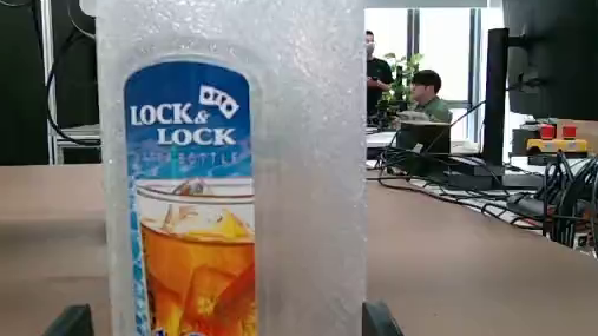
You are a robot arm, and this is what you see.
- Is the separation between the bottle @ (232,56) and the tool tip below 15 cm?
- yes
